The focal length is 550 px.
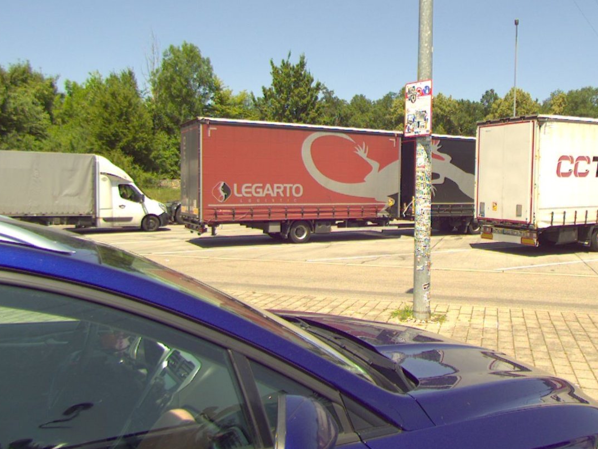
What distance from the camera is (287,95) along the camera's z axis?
43313mm

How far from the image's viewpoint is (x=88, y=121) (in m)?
40.1

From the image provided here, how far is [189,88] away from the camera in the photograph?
4794 cm

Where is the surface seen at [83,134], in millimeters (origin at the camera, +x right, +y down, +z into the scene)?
(-15341, -6253, 40763)

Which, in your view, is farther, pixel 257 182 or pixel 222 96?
pixel 222 96

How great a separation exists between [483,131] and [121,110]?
2804cm

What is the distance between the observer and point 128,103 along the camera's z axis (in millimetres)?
37930

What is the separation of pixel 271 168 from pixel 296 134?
59.4 inches

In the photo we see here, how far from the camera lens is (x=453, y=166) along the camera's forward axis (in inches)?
866

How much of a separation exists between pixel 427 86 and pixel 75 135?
36.1 m

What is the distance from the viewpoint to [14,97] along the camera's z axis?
41017mm

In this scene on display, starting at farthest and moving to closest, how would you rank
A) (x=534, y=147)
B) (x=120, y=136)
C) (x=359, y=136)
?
(x=120, y=136) → (x=359, y=136) → (x=534, y=147)

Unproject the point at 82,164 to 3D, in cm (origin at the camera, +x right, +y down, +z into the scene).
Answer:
(-861, -234, 2285)

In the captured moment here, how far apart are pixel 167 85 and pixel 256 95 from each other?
7327 mm

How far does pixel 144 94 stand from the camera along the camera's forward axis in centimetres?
4822

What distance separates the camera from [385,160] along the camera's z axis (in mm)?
20542

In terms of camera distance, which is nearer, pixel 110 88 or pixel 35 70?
pixel 110 88

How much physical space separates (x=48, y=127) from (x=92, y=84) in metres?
4.56

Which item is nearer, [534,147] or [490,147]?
[534,147]

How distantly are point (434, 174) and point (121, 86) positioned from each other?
30.8 metres

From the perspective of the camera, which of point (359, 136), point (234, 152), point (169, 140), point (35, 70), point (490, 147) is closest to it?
point (490, 147)

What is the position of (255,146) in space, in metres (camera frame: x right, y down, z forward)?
(-1.41, -2.48, 18.35)

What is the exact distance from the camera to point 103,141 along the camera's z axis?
38.1m
